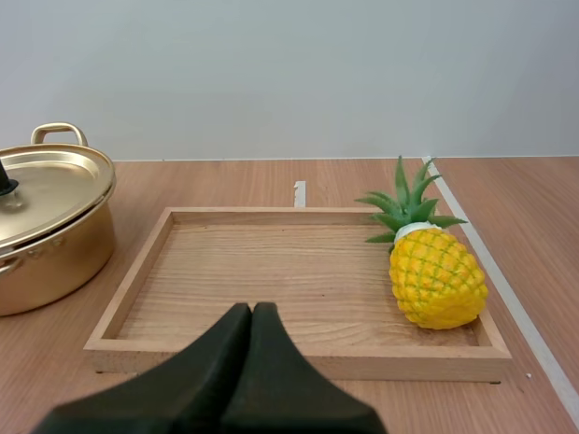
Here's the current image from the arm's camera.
Between the surface at (233, 200) and the surface at (572, 255), the one that lies farther from the camera is the surface at (233, 200).
The front-to-back separation from the surface at (495, 413) back to the surface at (51, 286) is 69 mm.
Between the surface at (281, 54) and the surface at (32, 208), the one more in the foreground is the surface at (32, 208).
